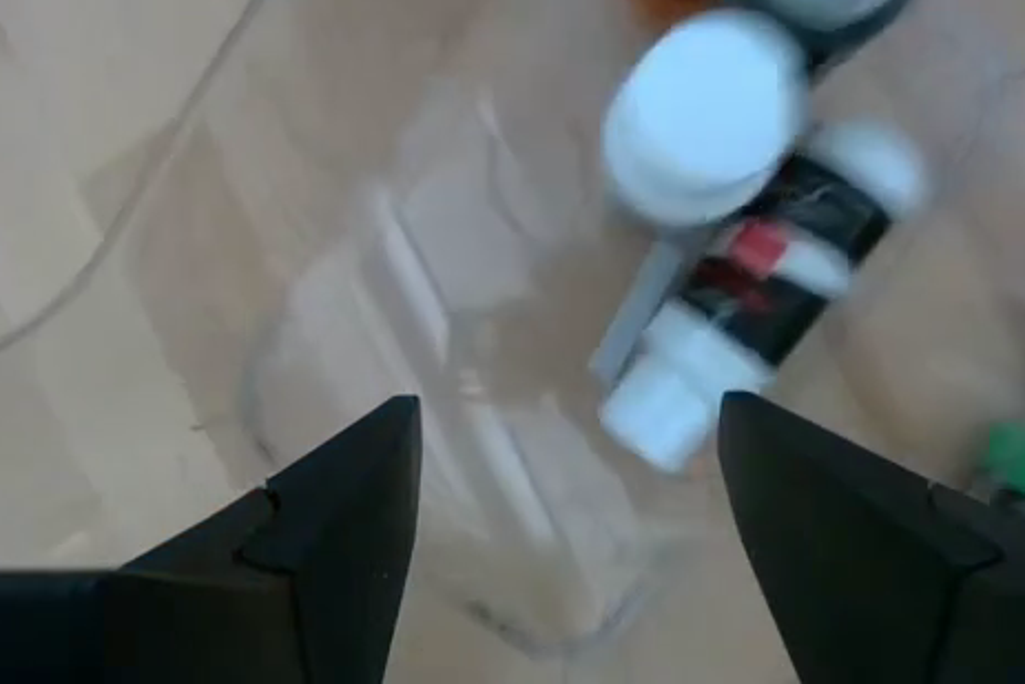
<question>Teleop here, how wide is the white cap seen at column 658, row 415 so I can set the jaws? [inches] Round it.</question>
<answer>About 1 inch</answer>
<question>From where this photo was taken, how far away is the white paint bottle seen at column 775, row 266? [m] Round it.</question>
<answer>About 0.17 metres</answer>
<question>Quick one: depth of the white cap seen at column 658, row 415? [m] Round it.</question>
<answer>About 0.18 metres</answer>
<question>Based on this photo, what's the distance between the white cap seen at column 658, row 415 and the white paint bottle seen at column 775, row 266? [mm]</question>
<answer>About 45 millimetres</answer>
